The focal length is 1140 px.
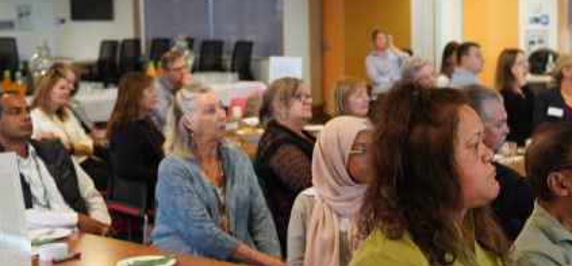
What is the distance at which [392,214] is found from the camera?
7.46ft

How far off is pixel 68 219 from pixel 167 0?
1513 centimetres

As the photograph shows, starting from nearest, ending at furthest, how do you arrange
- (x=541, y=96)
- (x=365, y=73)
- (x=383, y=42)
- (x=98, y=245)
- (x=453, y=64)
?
(x=98, y=245) → (x=541, y=96) → (x=453, y=64) → (x=383, y=42) → (x=365, y=73)

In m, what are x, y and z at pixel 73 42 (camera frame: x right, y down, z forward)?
(-3.87, -1.67, 21.59)

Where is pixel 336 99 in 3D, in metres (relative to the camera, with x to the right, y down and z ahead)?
(0.24, -0.16, 5.51)

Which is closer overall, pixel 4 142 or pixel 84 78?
pixel 4 142

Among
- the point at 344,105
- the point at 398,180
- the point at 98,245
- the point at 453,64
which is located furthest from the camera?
the point at 453,64

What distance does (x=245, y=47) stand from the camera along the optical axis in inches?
688

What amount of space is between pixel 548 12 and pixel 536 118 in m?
6.07

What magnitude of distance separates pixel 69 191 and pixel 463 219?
137 inches

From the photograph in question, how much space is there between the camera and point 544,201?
303 centimetres

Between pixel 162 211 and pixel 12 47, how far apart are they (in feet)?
55.5

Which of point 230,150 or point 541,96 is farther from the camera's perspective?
point 541,96

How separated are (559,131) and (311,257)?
1278 millimetres

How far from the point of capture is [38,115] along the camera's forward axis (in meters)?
7.28

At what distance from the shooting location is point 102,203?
18.7ft

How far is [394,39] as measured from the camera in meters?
14.1

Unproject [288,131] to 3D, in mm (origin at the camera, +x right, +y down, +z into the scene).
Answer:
(14, -6, 5188)

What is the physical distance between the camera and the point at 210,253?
450 cm

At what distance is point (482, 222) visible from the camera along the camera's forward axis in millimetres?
2501

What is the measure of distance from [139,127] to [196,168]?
214cm

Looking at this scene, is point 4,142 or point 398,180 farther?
point 4,142

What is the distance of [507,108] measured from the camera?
8.30 metres
